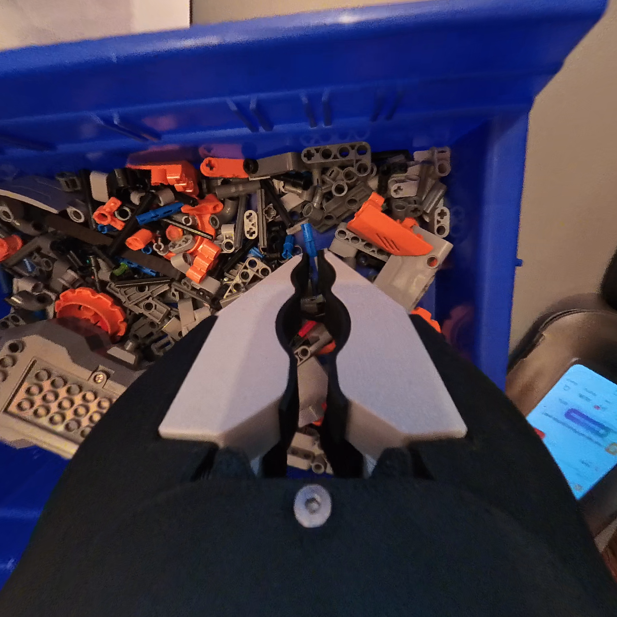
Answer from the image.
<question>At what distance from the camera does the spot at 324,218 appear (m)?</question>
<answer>approx. 0.164m</answer>
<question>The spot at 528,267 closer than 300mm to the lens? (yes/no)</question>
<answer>yes</answer>
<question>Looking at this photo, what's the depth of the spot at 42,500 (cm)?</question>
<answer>approx. 20.0cm</answer>
